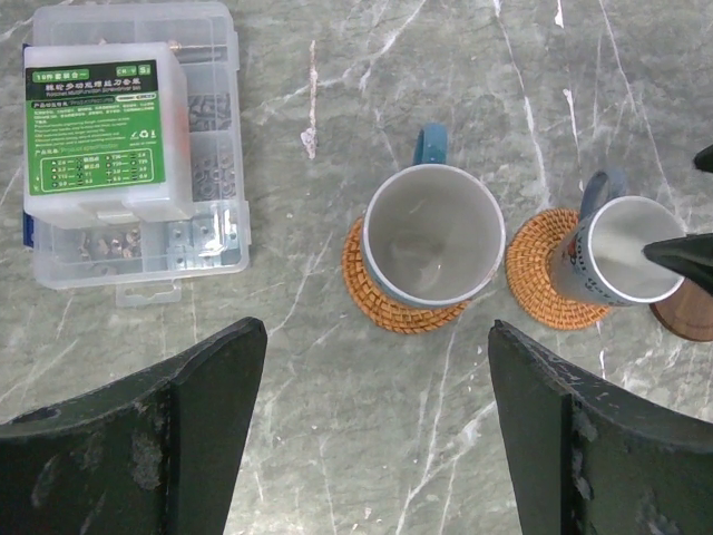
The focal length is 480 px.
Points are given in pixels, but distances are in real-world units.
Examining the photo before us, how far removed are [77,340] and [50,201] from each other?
118mm

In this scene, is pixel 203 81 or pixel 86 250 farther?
pixel 203 81

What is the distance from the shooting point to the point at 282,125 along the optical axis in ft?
1.30

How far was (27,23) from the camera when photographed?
402 mm

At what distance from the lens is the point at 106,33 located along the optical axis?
36.3 cm

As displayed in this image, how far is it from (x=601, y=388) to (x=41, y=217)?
319mm

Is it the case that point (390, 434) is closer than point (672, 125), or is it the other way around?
point (390, 434)

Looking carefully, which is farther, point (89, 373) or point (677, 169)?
point (677, 169)

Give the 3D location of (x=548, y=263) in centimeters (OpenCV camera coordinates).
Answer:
(15.4, -0.3, 37.4)

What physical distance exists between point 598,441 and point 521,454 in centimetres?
4.4

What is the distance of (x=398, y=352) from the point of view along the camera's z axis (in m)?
0.37

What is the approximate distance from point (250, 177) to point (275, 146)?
0.107ft

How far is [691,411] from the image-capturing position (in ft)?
1.20

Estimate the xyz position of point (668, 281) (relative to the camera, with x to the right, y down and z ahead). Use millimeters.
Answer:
(197, 9, 287)

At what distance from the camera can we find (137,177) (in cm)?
29.4

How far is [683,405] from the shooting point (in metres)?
0.37

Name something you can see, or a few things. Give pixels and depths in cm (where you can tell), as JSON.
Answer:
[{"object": "clear plastic parts box", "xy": [215, 147]}, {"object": "larger white cup", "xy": [433, 250], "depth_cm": 37.7}]

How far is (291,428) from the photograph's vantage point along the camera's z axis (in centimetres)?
35.5
